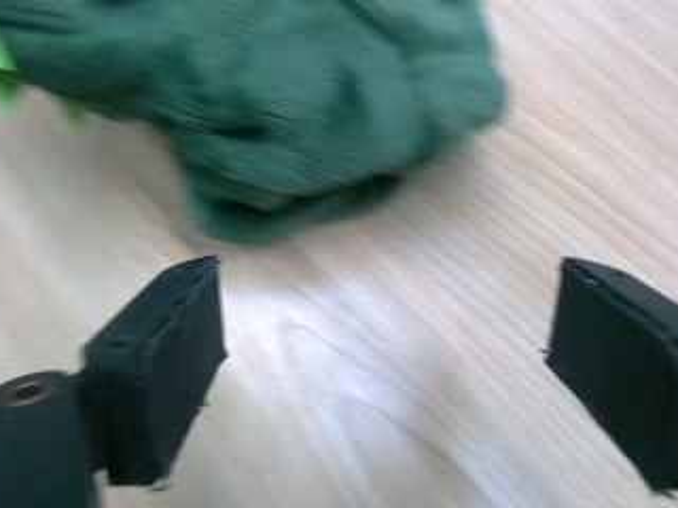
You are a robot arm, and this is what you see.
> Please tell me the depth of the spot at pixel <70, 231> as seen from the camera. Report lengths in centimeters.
14.3
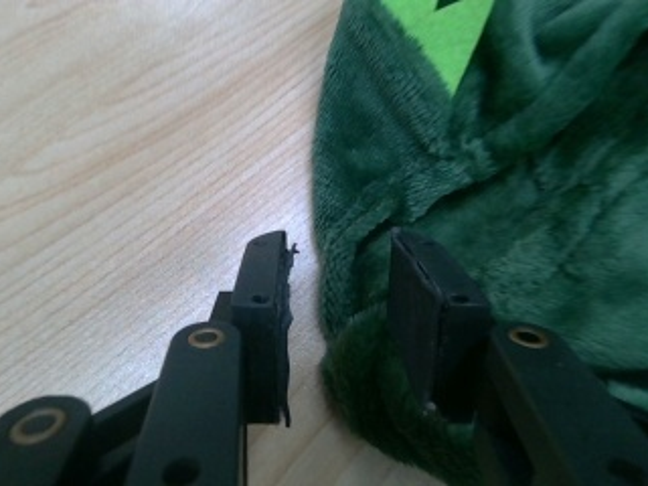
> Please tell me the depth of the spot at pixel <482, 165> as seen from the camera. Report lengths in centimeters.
11.3
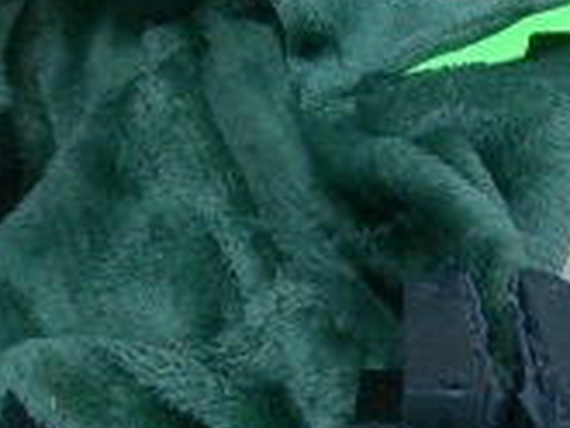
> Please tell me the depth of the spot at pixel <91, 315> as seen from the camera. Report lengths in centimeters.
12.3
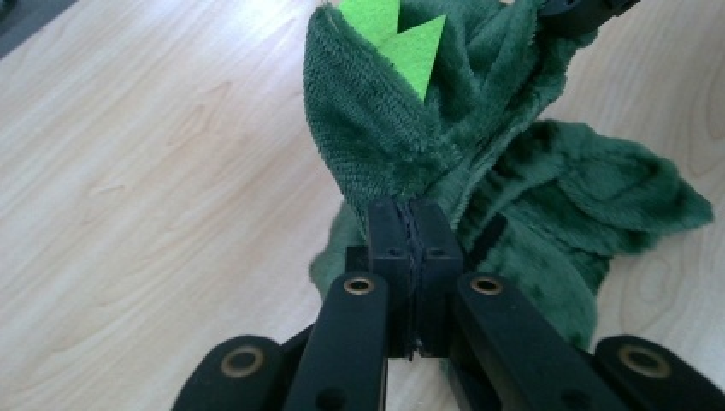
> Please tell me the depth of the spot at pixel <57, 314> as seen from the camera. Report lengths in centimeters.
20.6
